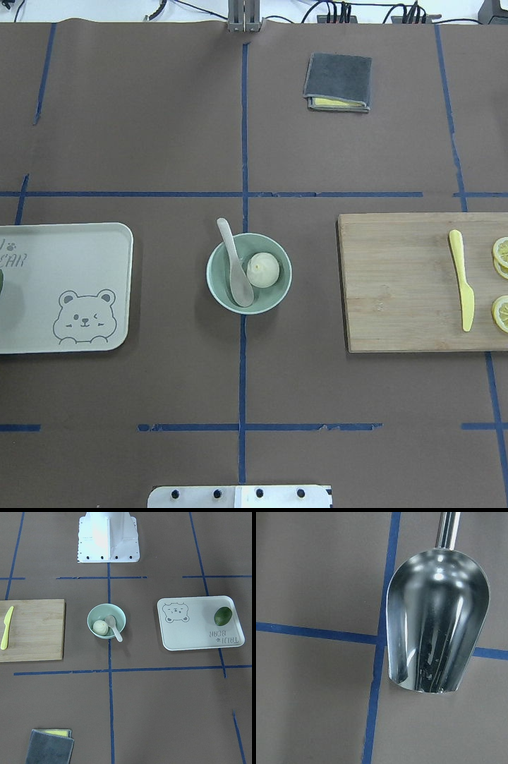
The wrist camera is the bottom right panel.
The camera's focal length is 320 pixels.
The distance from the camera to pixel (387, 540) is 0.352 metres.
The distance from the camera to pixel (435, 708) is 0.347 metres.
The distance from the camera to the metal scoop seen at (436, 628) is 0.319 metres.
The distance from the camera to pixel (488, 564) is 0.344 metres.
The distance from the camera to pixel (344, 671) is 0.354 metres.
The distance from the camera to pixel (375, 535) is 0.352 metres.
